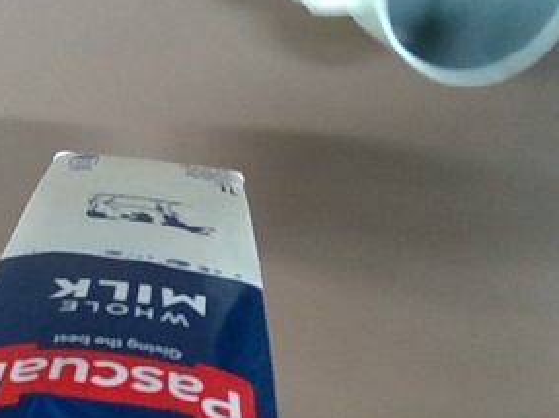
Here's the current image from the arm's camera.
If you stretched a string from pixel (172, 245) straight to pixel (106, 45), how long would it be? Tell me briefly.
My estimate is 9.8 inches.
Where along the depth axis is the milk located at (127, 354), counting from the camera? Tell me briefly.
Somewhere near 5.8 inches.
